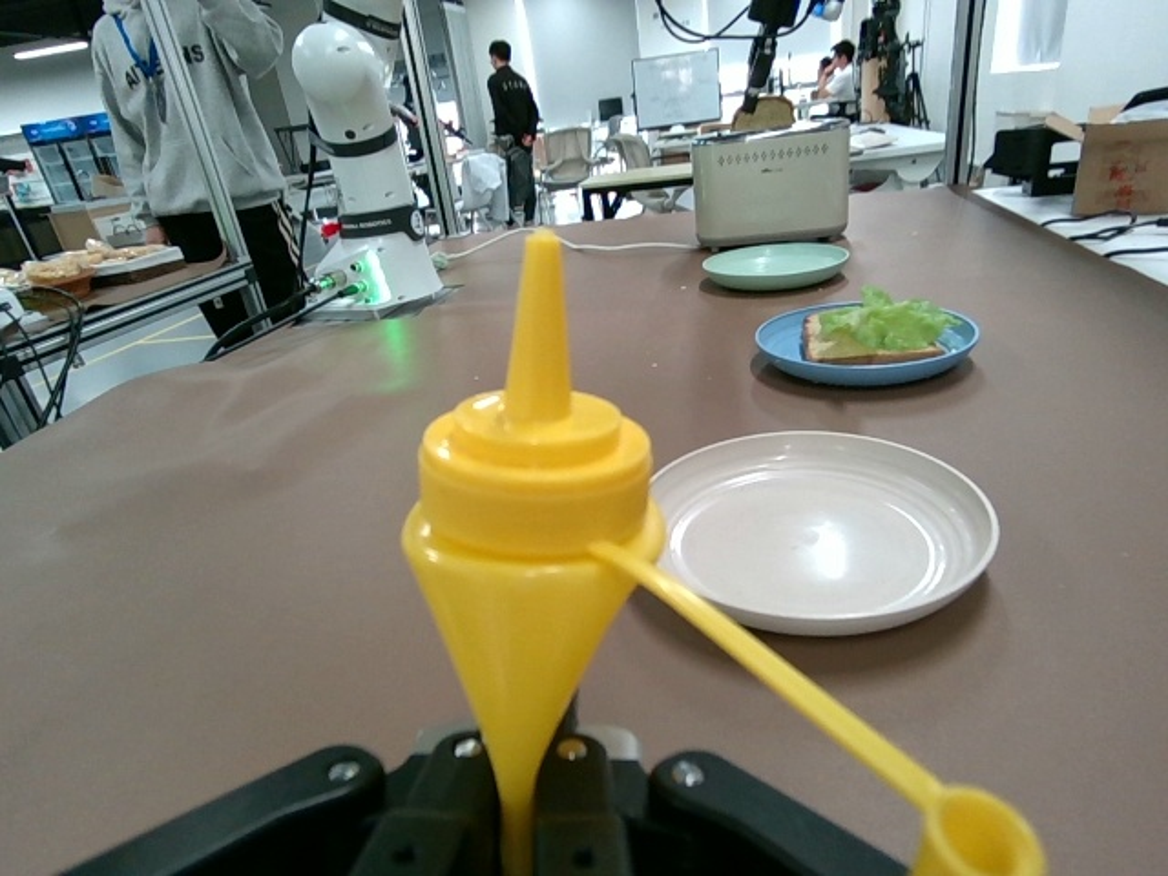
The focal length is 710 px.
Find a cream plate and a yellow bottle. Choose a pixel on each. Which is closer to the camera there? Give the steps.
Cream plate: at (813, 533), depth: about 41.5 cm
Yellow bottle: at (533, 469), depth: about 10.5 cm
Compare the depths: 10.5 < 41.5
Closer to the camera: yellow bottle
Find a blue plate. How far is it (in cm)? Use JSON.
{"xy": [780, 336], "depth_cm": 71.0}
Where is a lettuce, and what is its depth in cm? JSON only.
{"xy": [886, 323], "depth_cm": 63.2}
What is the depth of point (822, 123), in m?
1.137
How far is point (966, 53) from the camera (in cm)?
140.9
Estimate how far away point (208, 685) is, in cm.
36.7
